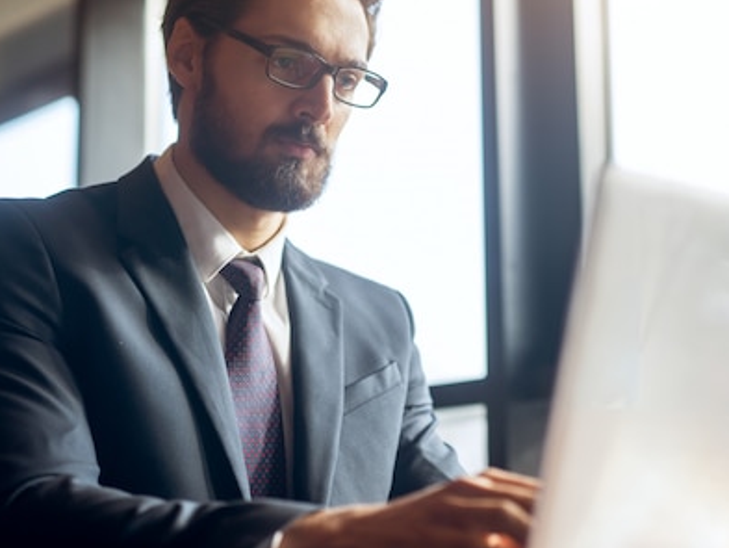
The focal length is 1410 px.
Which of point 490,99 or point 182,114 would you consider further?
point 490,99

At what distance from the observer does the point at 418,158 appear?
2.98m

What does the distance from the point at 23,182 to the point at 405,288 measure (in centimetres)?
183

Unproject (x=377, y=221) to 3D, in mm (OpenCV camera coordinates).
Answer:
(29, -114, 3079)

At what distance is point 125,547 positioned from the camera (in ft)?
3.42

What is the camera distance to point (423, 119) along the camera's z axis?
2.98 metres

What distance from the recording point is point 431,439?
178cm

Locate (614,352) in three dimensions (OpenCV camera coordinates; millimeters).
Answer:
(141, 44, 787)

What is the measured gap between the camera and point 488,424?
2.61m

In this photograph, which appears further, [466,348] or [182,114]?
[466,348]

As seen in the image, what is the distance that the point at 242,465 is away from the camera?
4.84 feet

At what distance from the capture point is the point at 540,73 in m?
2.70

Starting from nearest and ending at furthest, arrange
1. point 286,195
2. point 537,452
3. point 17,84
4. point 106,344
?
point 106,344 → point 286,195 → point 537,452 → point 17,84

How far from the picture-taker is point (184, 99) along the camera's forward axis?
1.82 metres

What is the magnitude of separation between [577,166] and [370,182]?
0.62 m

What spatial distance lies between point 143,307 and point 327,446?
0.84 ft

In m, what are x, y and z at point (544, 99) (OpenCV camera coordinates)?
(0.35, -0.33, 2.68)

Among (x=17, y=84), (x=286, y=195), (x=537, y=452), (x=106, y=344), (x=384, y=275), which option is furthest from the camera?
(x=17, y=84)

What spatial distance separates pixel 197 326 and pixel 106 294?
0.10m

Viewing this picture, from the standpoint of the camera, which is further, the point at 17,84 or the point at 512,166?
the point at 17,84

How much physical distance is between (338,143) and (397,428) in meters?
0.36

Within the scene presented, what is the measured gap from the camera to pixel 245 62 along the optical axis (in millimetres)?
1723

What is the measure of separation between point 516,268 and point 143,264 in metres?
1.22
